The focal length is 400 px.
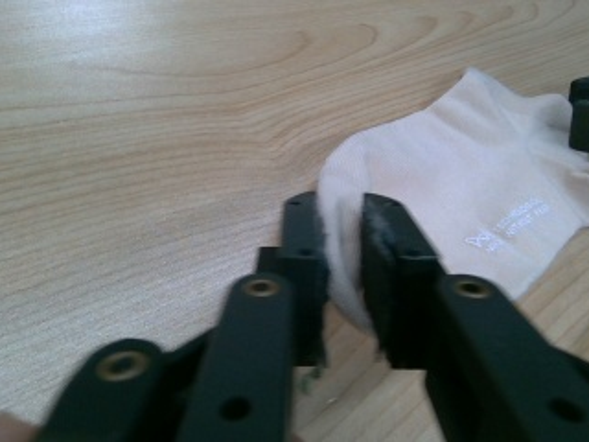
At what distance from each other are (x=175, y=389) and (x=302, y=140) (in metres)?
0.105

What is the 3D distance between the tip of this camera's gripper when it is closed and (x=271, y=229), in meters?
0.024

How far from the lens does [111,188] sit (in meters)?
0.116

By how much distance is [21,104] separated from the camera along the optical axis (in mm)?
119

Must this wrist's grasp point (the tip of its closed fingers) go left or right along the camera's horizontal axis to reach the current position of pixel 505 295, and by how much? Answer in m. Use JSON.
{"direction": "right", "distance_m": 0.025}

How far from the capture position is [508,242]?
0.151 m

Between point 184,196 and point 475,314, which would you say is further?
point 184,196

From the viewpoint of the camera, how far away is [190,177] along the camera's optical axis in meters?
0.126

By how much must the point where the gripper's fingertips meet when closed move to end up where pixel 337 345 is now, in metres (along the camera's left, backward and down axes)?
(-0.001, -0.002, 0.029)

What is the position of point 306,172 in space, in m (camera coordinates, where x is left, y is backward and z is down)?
(-0.004, -0.142, -0.017)

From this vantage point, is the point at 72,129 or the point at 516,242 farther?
the point at 516,242

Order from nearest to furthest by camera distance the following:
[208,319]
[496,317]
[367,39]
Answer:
[496,317] → [208,319] → [367,39]

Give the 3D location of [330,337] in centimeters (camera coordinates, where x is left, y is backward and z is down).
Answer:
(-1.0, -11.1, 3.2)

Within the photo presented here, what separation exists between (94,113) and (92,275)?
0.054 metres

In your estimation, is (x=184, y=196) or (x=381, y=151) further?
(x=381, y=151)

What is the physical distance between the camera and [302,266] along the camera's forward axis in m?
0.078

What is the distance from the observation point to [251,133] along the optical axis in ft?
0.466

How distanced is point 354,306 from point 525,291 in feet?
0.273

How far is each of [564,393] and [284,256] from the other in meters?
0.048

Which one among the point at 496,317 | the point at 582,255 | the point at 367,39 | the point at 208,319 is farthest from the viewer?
the point at 367,39

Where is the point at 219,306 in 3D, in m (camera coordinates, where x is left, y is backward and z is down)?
(0.021, -0.111, 0.024)

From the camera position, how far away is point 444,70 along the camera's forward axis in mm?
202

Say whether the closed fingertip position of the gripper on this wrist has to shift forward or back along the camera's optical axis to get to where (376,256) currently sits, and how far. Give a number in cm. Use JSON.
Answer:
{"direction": "back", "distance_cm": 2.7}

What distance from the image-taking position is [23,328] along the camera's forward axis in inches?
3.68

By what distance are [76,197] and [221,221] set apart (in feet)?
0.133

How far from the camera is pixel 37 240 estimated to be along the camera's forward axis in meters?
0.103
